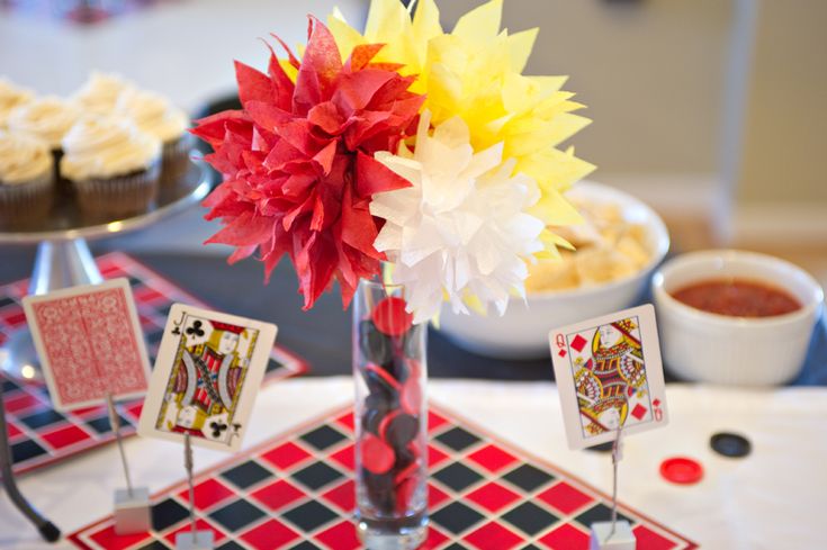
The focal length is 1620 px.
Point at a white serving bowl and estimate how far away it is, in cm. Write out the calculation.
Pixel: (562, 303)
Endpoints: (476, 352), (661, 222)
Apparent size = sqrt((661 - 476)^2 + (352 - 222)^2) = 226 px
True size ≈ 16.8 cm
Distance from the camera = focal length * true size / apparent size = 1620 * 16.8 / 226 = 120.4 cm
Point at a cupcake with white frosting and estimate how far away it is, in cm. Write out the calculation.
Pixel: (111, 167)
Endpoints: (82, 118), (140, 213)
Apparent size = sqrt((140 - 82)^2 + (213 - 118)^2) = 111 px
True size ≈ 8.3 cm
Distance from the camera = focal length * true size / apparent size = 1620 * 8.3 / 111 = 121.1 cm
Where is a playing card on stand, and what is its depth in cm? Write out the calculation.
Pixel: (609, 376)
Endpoints: (599, 443), (619, 312)
Apparent size = sqrt((619 - 599)^2 + (443 - 312)^2) = 133 px
True size ≈ 8.1 cm
Distance from the camera = focal length * true size / apparent size = 1620 * 8.1 / 133 = 98.7 cm
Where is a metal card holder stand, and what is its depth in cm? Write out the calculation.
Pixel: (129, 496)
Endpoints: (110, 394), (136, 532)
Apparent size = sqrt((136 - 110)^2 + (532 - 394)^2) = 140 px
True size ≈ 9.1 cm
Distance from the camera = focal length * true size / apparent size = 1620 * 9.1 / 140 = 105.3 cm
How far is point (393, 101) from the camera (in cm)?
90.4
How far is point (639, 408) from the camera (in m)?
1.000
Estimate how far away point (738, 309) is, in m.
1.219
